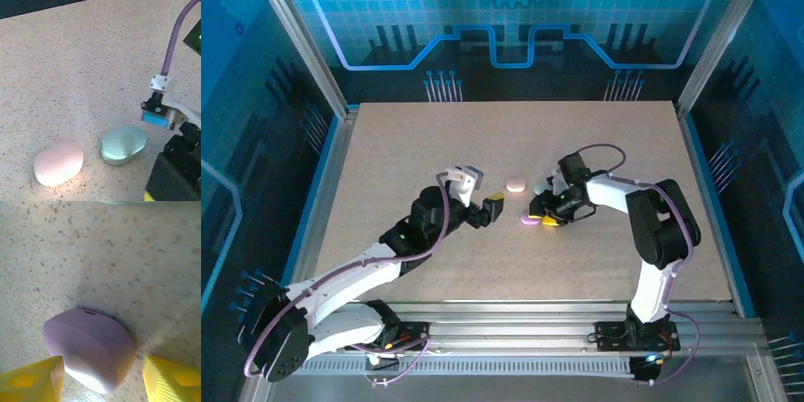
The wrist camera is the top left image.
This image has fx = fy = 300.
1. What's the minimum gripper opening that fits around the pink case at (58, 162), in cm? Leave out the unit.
4.2
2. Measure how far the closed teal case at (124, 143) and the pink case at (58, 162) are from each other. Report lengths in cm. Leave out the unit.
8.2
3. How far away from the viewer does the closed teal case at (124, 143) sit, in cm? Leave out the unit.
35.4
